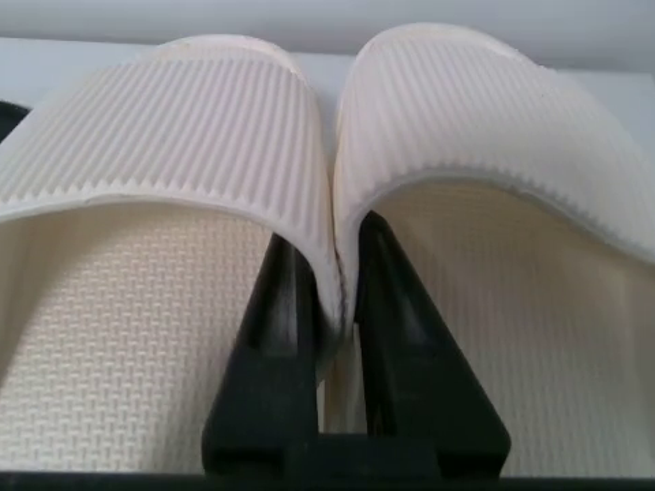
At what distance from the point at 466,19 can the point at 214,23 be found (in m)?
0.154

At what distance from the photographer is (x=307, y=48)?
0.285 m

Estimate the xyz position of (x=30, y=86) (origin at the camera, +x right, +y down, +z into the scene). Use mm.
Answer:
(-177, -95, 252)

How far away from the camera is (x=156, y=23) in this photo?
267 mm

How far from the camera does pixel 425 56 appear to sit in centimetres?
14.6

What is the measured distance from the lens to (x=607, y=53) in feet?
0.972

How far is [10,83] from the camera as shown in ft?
0.824

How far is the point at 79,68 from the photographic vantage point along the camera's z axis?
262mm

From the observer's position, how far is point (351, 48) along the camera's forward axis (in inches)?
11.25

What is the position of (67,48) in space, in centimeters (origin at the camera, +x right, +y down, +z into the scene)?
(-16.4, -12.5, 26.8)

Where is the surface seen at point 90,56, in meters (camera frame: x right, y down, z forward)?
(-0.147, -0.118, 0.265)

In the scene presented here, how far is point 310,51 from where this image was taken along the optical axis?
0.287 meters

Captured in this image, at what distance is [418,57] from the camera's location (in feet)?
0.474
